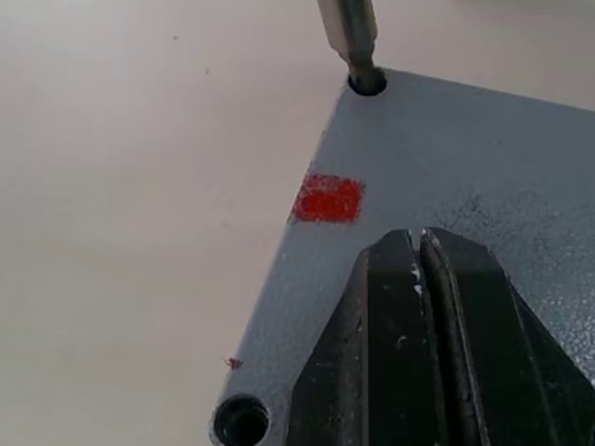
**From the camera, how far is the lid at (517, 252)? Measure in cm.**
That's 9.7 cm.

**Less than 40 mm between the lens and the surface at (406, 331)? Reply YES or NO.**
NO

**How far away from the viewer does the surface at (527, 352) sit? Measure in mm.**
It's about 67 mm away.

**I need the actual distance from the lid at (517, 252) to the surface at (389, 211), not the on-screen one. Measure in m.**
I'd say 0.021 m.

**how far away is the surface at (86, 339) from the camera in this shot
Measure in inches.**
Its depth is about 5.8 in.

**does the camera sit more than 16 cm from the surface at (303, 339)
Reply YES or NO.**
NO

